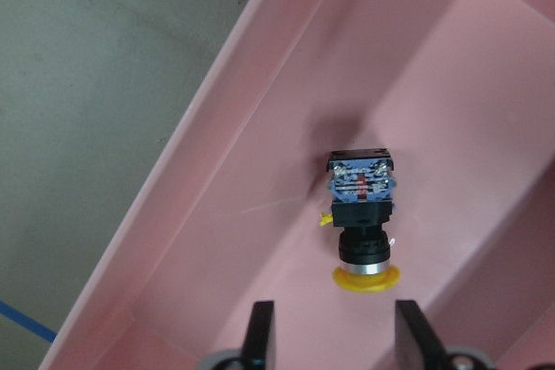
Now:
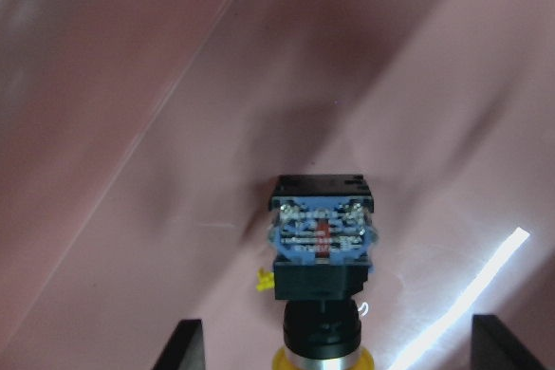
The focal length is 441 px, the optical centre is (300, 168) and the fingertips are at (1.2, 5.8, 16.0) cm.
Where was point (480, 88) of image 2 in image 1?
[462, 88]
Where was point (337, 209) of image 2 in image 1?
[369, 167]
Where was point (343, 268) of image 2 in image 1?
[376, 204]
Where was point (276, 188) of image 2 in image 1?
[330, 157]
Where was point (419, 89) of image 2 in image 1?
[421, 90]
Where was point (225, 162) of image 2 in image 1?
[294, 146]
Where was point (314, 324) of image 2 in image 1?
[358, 242]
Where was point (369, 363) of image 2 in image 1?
[396, 271]
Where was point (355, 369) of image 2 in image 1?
[386, 273]
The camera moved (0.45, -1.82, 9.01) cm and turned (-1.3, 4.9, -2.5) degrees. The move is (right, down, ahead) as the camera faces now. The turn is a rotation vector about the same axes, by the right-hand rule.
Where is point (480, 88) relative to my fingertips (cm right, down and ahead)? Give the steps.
Match in image 1: (462, 88)
Lens distortion: small
Without the rotation = (462, 88) rotated by (1.3, -4.9, 2.5) degrees = (424, 86)
Shift in x = 424 − 480 = -56 px
Pixels from centre = 424 − 300 = 124 px
Depth = (focal length × move right − pixels from centre × move ahead) ÷ shift = (441 × 0.45 − 124 × 9.01) ÷ (-56) = (198.45 − 1117.24) ÷ (-56) = -918.79 ÷ (-56) = 16.4 cm
Right of the camera = (x − centre x) × depth ÷ focal length = (480 − 300) × 16.4 ÷ 441 = 6.7 cm
Down from the camera = (y − centre y) × depth ÷ focal length = (88 − 168) × 16.4 ÷ 441 = -3.0 cm
From the fingertips = (right, down, depth) − fingertips = (6.7, -3.0, 16.4) − (1.2, 5.8, 16.0) = (5.5, -8.8, 0.4) cm
Would closing now pinch that exact spot? no
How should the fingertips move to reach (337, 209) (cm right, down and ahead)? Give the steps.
Match in image 1: (369, 167)
Lens distortion: small
Without the rotation = (369, 167) rotated by (1.3, -4.9, 2.5) degrees = (331, 159)
Shift in y = 159 − 209 = -50 px
Pixels from centre = 159 − 168 = -9 px
Depth = (focal length × move down − pixels from centre × move ahead) ÷ shift = (441 × (-1.82) − (-9) × 9.01) ÷ (-50) = (-802.62 − (-81.09)) ÷ (-50) = -721.53 ÷ (-50) = 14.4 cm
Right of the camera = (x − centre x) × depth ÷ focal length = (337 − 300) × 14.4 ÷ 441 = 1.2 cm
Down from the camera = (y − centre y) × depth ÷ focal length = (209 − 168) × 14.4 ÷ 441 = 1.3 cm
From the fingertips = (right, down, depth) − fingertips = (1.2, 1.3, 14.4) − (1.2, 5.8, 16.0) = (0.0, -4.5, -1.6) cm
Would closing now pinch that exact spot? no
